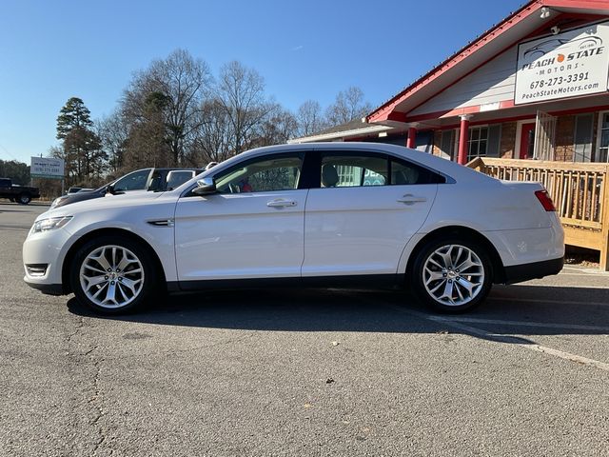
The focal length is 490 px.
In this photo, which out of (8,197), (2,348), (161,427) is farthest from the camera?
(8,197)

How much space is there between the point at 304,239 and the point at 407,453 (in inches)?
99.1

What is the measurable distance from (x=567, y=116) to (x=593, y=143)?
3.24ft

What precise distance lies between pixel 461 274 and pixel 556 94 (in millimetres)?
7334

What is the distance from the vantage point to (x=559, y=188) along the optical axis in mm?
8367

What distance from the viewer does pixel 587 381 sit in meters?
3.27

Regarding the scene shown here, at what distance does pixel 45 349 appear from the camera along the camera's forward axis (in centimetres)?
380

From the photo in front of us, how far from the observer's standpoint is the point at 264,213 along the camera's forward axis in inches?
183

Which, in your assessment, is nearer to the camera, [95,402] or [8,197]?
[95,402]

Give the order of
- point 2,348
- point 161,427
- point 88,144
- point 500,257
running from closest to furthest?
1. point 161,427
2. point 2,348
3. point 500,257
4. point 88,144

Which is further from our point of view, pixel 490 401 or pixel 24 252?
pixel 24 252

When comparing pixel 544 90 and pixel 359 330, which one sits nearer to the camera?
pixel 359 330

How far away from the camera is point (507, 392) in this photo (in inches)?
122

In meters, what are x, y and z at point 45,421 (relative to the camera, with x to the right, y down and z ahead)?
(-1.43, 1.06, 2.70)

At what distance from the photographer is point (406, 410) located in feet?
9.36

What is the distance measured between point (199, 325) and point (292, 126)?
183ft

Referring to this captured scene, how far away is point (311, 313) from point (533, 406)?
2.38 metres

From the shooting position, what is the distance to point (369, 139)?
18406 millimetres

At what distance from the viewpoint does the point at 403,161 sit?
489 centimetres

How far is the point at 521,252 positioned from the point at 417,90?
357 inches

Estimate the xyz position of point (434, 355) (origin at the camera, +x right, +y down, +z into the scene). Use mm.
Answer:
(985, 963, 3721)

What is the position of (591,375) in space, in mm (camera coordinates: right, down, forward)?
(1968, 1009, 3367)

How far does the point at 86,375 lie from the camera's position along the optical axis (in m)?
3.32
